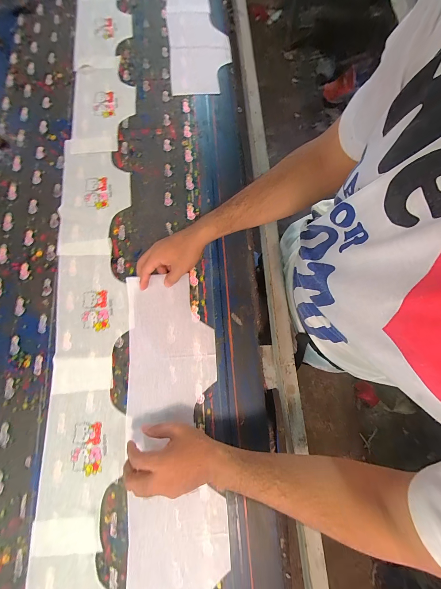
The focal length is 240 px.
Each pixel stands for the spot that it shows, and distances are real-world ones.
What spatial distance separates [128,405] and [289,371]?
0.314 metres

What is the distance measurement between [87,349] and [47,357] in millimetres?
79

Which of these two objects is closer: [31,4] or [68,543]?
[68,543]

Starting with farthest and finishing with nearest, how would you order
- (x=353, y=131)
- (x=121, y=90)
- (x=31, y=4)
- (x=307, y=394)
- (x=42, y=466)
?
(x=307, y=394)
(x=31, y=4)
(x=121, y=90)
(x=42, y=466)
(x=353, y=131)

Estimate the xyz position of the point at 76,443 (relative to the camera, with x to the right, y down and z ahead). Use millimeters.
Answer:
(-260, 268, 427)

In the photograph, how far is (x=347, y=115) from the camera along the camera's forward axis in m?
0.291

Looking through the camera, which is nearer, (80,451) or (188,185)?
(80,451)

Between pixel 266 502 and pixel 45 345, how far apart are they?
0.473 m

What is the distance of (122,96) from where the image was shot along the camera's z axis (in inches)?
24.47

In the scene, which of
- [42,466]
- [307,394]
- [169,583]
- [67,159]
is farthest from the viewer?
[307,394]

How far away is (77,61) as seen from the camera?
0.636 m

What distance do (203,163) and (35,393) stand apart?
603 mm

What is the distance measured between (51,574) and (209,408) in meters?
0.359

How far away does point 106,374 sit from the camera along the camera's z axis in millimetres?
453

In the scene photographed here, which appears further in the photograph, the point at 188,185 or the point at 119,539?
the point at 188,185

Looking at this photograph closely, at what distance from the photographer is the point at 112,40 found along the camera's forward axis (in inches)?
26.64

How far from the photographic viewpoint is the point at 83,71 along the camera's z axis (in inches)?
25.27

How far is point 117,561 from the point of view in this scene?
388 mm

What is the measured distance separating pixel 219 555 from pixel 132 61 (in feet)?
3.681

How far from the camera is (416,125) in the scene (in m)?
0.181

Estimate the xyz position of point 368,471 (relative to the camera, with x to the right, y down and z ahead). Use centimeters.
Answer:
(19.6, 23.4, 31.4)

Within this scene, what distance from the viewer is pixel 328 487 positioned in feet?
0.993

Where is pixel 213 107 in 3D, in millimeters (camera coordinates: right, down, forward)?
(-17, -469, 596)
